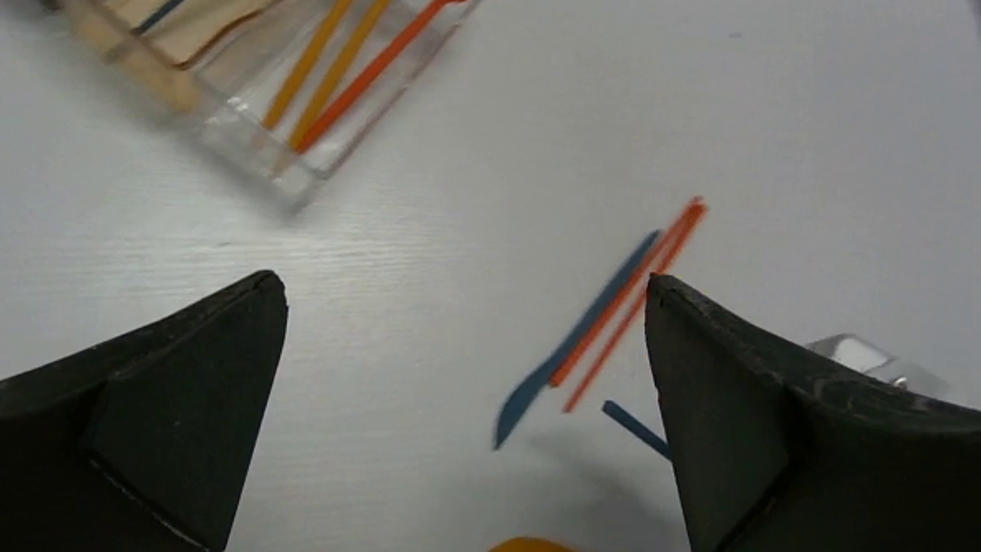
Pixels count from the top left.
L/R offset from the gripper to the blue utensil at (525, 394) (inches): 1.1 to the right
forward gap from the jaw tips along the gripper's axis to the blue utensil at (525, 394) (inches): 3.2
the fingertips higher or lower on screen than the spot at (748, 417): higher
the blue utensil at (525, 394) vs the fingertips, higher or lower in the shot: lower
